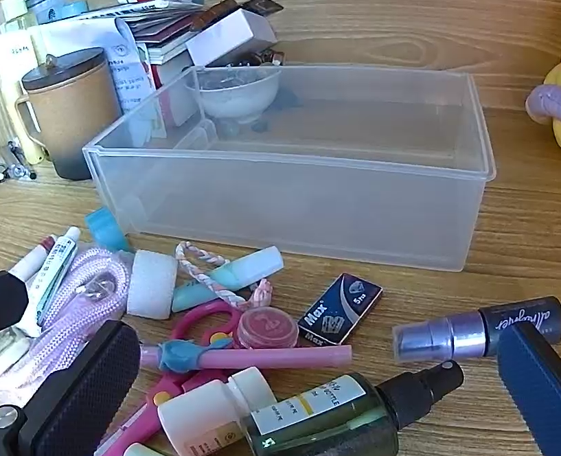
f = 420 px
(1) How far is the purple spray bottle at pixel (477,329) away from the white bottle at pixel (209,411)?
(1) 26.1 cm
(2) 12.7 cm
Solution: 2
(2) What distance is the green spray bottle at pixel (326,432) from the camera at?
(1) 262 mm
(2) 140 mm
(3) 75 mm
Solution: 2
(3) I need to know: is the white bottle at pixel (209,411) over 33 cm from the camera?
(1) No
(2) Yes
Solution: 1
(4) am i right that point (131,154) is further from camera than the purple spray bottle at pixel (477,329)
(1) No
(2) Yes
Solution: 2
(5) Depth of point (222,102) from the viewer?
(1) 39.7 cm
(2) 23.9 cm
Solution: 1
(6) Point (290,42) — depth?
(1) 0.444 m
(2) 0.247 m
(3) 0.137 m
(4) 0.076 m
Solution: 1
